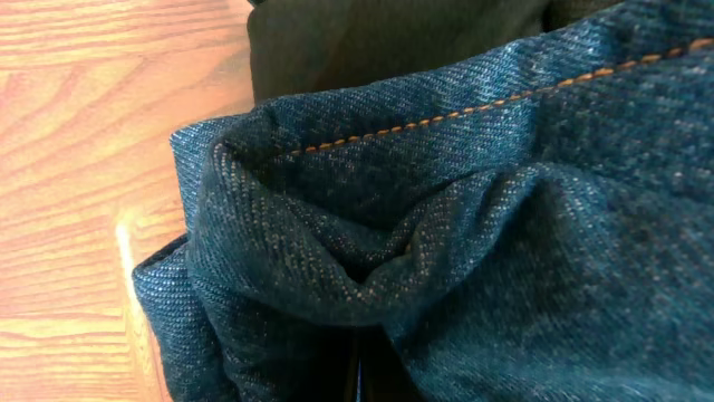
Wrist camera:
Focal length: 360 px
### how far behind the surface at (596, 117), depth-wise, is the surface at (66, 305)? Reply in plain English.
Estimated 3.3 in.

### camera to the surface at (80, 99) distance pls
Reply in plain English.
About 6.8 in.

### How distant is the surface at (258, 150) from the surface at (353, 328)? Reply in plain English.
Estimated: 2.3 in.

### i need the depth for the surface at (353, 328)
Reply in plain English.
About 3.2 in.

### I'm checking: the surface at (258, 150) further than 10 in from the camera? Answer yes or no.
no

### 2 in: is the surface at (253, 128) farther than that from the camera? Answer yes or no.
yes

